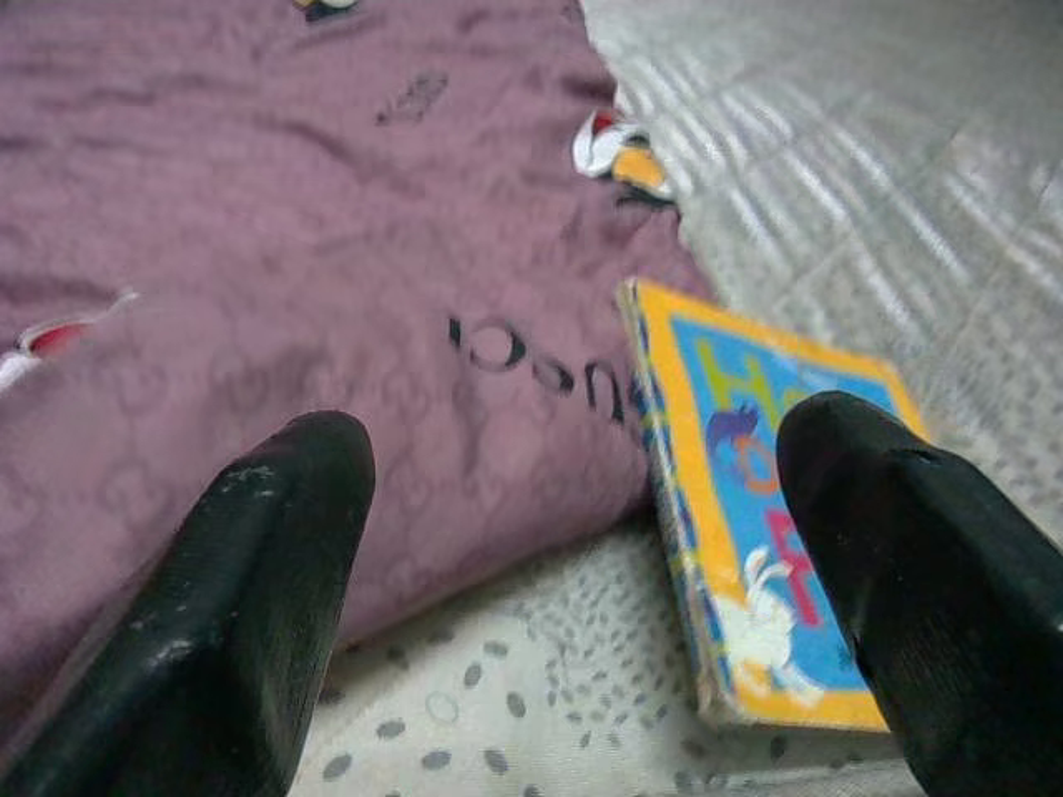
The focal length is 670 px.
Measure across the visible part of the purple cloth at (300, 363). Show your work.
Real size ≈ 17.6 cm
Endpoints: (50, 363), (623, 363)
Size in pixels = 623 - 50 = 573 px
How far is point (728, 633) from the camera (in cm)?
19.9
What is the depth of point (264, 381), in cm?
17.0
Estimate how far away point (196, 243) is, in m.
0.301
